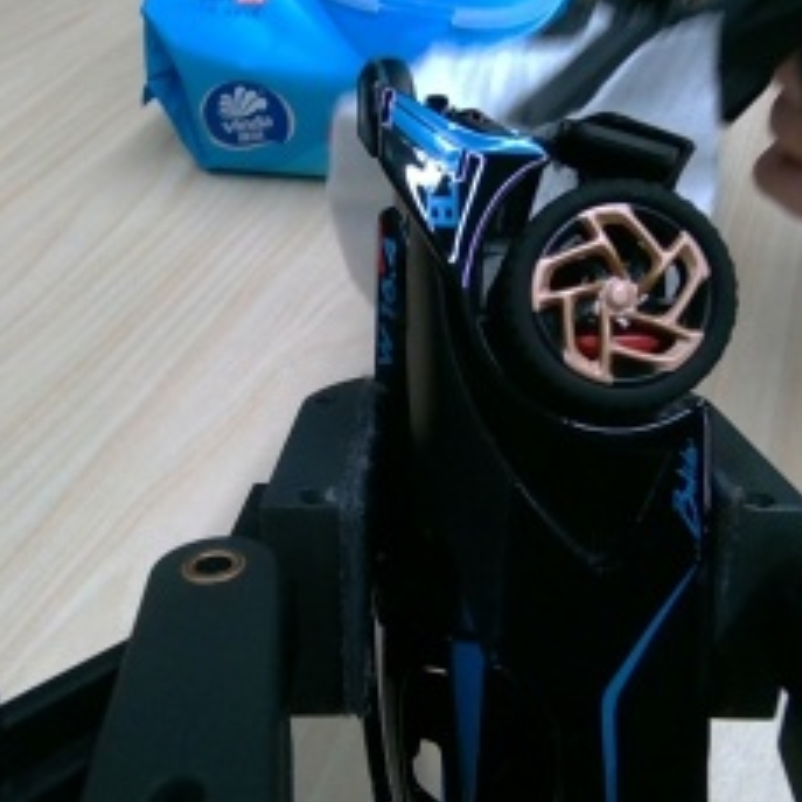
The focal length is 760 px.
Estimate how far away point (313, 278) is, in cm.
27.6
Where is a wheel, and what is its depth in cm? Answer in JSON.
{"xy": [611, 306], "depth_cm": 7.5}
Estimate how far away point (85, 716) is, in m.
0.065
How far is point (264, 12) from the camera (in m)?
0.275
